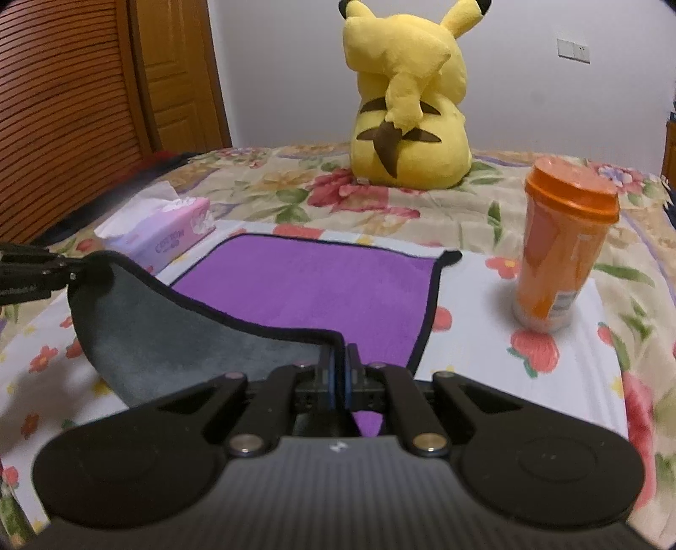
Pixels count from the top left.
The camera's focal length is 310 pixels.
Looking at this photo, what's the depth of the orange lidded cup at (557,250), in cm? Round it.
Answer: approx. 19 centimetres
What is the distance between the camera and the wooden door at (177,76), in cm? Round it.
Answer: approx. 129 centimetres
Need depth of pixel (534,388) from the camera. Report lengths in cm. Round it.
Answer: approx. 19 centimetres
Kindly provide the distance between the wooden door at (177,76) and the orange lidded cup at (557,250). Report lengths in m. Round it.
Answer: approx. 1.88 metres
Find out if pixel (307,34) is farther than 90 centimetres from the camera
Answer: yes
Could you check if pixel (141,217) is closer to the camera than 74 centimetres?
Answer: yes
